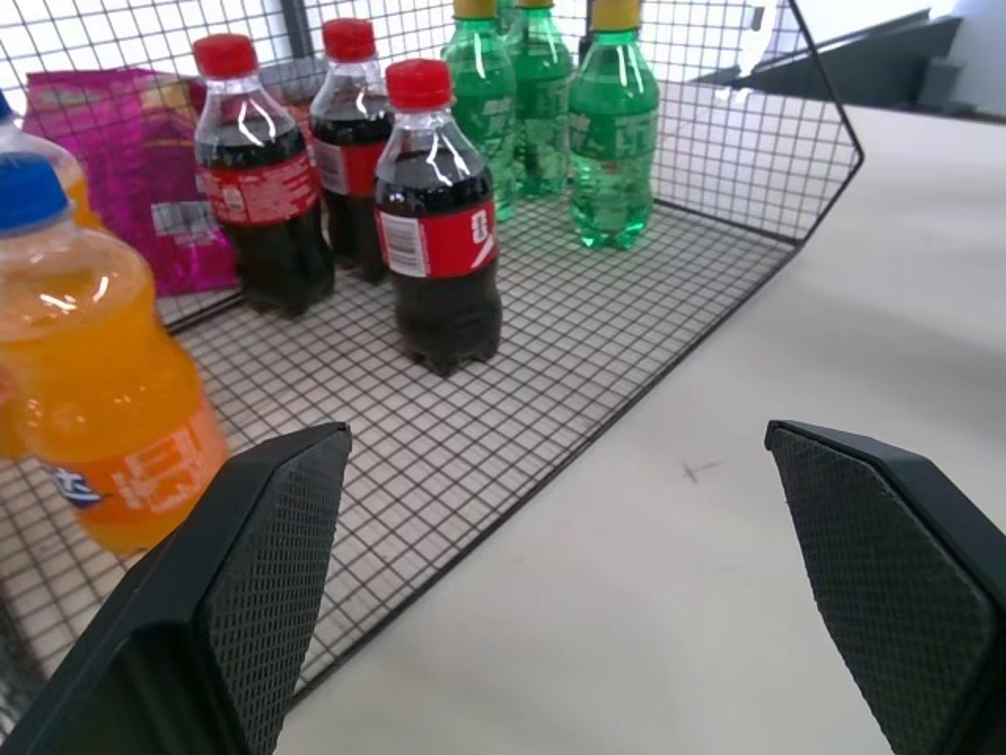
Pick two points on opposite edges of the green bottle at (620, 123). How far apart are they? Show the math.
True size: about 5.4 cm
Edges: (572, 121), (656, 125)
Size in the image = sqrt((656 - 572)^2 + (125 - 121)^2) = 84 px
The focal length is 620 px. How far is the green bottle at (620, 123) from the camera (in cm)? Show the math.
Distance from the camera = focal length * true size / size in the image = 620 * 5.4 / 84 = 39.9 cm
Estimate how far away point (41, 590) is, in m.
0.24
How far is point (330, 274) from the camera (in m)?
0.39
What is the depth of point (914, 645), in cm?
6.8
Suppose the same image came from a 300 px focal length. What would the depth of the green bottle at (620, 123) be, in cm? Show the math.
Distance from the camera = focal length * true size / size in the image = 300 * 5.4 / 84 = 19.3 cm
